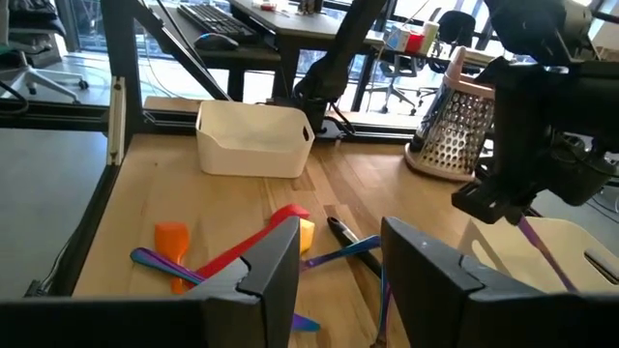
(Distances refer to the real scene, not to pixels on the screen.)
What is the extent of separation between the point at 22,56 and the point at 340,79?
2680 millimetres

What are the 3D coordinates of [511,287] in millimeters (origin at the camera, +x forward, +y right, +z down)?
(60, 38, 22)

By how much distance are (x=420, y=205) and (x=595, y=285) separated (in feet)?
0.879

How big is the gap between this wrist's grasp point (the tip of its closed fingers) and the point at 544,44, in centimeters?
30.4

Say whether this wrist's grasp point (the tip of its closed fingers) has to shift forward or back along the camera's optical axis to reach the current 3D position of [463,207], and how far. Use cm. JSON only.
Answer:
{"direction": "forward", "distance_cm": 25.3}

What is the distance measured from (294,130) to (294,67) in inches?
21.28

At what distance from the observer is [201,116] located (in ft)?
1.909

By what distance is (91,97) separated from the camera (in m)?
2.387

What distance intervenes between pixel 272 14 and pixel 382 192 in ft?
3.061

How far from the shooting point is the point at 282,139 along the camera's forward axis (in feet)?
2.111

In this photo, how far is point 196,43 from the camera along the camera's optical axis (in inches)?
35.04

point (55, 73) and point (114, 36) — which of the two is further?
point (55, 73)

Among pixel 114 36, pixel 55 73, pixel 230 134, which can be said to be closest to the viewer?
pixel 114 36

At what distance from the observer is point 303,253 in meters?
0.428

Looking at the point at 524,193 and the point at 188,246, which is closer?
the point at 524,193

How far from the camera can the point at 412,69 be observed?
127.51 inches

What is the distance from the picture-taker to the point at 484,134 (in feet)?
2.092

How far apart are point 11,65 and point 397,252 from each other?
311.2 cm

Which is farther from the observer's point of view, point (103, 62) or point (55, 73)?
point (103, 62)

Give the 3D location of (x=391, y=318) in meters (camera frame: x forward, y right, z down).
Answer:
(0.370, 0.090, 0.173)

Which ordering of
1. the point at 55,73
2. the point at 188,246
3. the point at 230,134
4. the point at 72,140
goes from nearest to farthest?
the point at 188,246, the point at 230,134, the point at 72,140, the point at 55,73

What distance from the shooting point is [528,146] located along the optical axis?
1.067ft

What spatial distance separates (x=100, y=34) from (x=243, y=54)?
3179mm

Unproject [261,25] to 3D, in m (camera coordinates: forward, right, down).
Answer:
(1.101, -0.191, -0.526)

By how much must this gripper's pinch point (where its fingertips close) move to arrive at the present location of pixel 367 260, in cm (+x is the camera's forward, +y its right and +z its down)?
(31.8, 6.0, 10.0)

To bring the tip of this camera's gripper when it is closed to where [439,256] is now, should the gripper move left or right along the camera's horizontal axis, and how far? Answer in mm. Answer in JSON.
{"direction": "right", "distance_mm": 19}

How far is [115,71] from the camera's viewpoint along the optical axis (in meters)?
0.518
